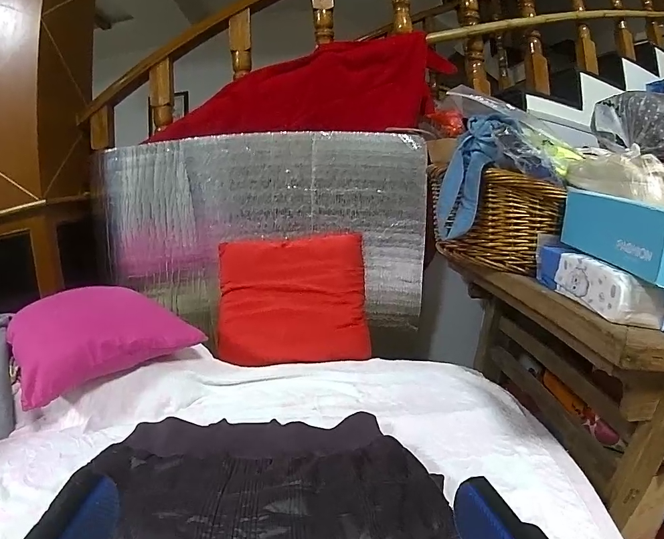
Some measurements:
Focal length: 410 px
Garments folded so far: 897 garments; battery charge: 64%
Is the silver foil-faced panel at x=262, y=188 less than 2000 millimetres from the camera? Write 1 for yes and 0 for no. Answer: 1
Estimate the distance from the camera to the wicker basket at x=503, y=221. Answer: 810 millimetres.
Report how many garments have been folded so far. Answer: So far, 897 garments have been folded.
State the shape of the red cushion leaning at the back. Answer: The red cushion is roughly square.
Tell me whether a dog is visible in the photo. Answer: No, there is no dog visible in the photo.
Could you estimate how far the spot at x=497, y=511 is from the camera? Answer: I'd say 85 millimetres.
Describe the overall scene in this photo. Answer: A dark garment is laid out on a pale covered surface, with cushions and a shiny silver sheet behind it. A wooden bench on the right is piled with household items, and a staircase with turned wooden balusters rises in the background.
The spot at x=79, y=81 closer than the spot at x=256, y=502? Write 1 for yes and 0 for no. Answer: 0
